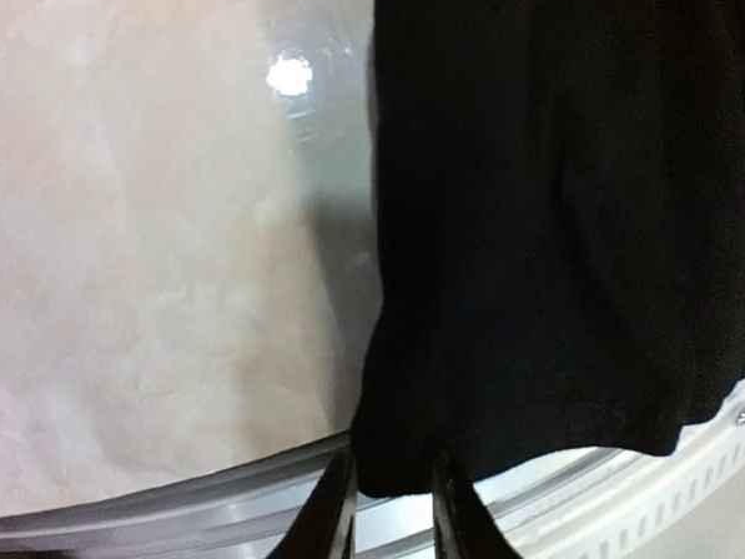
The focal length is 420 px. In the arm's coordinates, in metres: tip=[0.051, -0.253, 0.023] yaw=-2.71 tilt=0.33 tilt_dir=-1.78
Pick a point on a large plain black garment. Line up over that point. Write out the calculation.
Large plain black garment: at (585, 134)
Going straight down, the gripper lands at: (386, 449)
Gap right in the image ≈ 0.054 m
Gap up in the image ≈ 0.082 m
Image right, in the arm's axes = (cos(yaw), sin(yaw)) = (cos(-2.71), sin(-2.71)) = (-0.908, -0.418)
Image up, in the arm's axes = (-sin(yaw), cos(yaw)) = (0.418, -0.908)
Move = gap right × image right + gap up × image up = 0.054 × (-0.908, -0.418) + 0.082 × (0.418, -0.908) = (-0.015, -0.097) m
Target = tip + move = (0.051, -0.253) + (-0.015, -0.097) = (0.036, -0.350) m
Distance to move = √((-0.015)² + (-0.097)²) = 0.098 m
Lined up already (within 0.02 m)? 0.098 ≥ 0.02, so no
